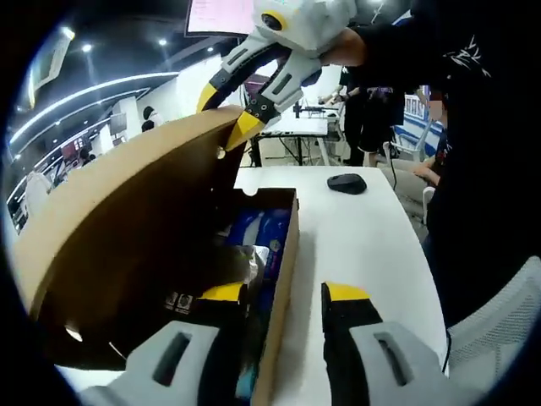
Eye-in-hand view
Q1. Between the spot at (171, 334) and the spot at (388, 190), how much farther out is the latter? Give it in centimeters. Tell me briefly.
A1. 35.1 centimeters more distance.

Q2. In this picture, how far from the camera is the spot at (226, 89)? Give it in centimeters. Tell me briefly.
A2. Its depth is about 16.0 centimeters.

Q3. how far is the spot at (336, 124) from the spot at (221, 137) in real life
Give it in centimeters. Tell me briefly.
A3. 209.5 centimeters or so.

Q4. I want to know how far the spot at (388, 190) is from the spot at (171, 334). Give it in centimeters. Tell me briefly.
A4. Around 48.2 centimeters.

Q5. Ranking the spot at (221, 137) and the spot at (284, 117) by distance from the camera, which comes out farther? Tell me briefly.
A5. The spot at (284, 117) is deeper.

Q6. How far is the spot at (153, 112) from me, looking through this camera? Give it in centimeters. Tell me briefly.
A6. Its depth is about 216.0 centimeters.

Q7. Measure how far the spot at (153, 112) and the spot at (284, 117) are from each other. Give it in centimeters. Tell me briefly.
A7. Roughly 280.9 centimeters.

Q8. The spot at (336, 124) is how far from the camera? Give it in centimeters. Tell me briefly.
A8. Estimated at 191.5 centimeters.

